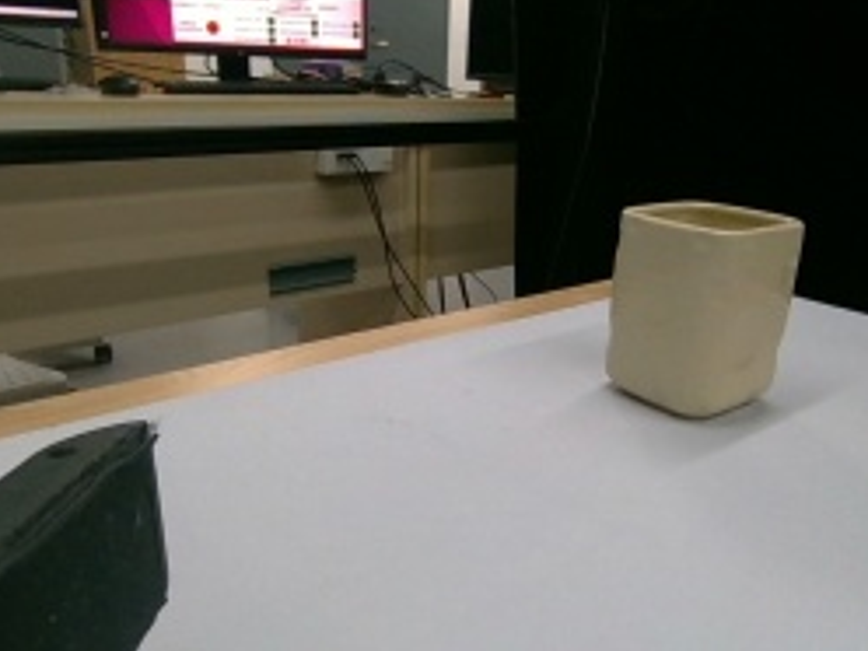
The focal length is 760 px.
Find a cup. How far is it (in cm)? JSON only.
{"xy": [705, 253], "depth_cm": 39.1}
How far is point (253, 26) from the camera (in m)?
1.681
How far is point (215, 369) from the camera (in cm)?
53.2
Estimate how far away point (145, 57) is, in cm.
172.4
